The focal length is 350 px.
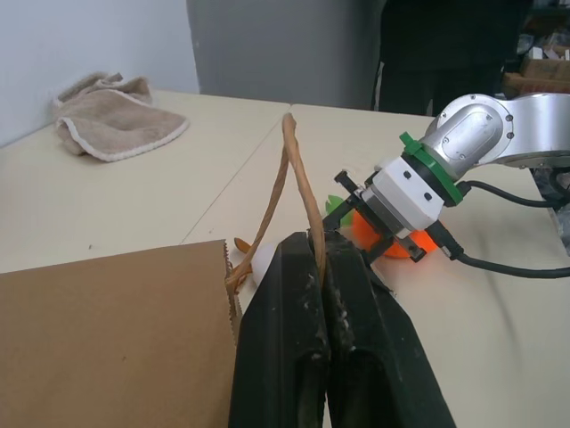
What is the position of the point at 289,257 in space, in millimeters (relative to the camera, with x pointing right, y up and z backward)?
(1, -9, -72)

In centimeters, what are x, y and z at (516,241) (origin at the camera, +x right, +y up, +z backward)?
(23.6, -2.6, -35.5)

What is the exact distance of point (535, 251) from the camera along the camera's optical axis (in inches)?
13.52

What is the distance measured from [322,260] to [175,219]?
1.128ft

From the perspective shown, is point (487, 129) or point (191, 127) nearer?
point (487, 129)

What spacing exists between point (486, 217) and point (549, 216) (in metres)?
0.07

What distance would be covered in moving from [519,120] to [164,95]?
2.066ft

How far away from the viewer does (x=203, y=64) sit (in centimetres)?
94.0

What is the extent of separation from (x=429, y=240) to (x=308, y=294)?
0.30 m

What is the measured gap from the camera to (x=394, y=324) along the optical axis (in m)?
0.06

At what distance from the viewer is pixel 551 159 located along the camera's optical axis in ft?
0.87

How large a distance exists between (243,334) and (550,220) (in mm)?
437

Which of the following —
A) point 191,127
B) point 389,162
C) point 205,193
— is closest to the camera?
point 389,162

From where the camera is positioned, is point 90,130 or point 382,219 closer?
point 382,219

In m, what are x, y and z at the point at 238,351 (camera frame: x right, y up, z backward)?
(-0.008, -0.024, -0.061)

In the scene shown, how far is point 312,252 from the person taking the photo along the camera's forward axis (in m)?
0.07

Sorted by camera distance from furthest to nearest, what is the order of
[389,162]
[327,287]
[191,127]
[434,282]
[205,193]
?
[191,127]
[205,193]
[434,282]
[389,162]
[327,287]

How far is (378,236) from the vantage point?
12.30 inches

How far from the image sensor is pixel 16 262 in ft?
1.11

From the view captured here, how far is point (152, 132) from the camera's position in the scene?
54.6 cm

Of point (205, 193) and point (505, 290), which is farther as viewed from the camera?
point (205, 193)

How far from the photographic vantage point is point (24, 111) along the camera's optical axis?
558mm

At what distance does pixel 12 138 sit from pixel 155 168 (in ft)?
0.88
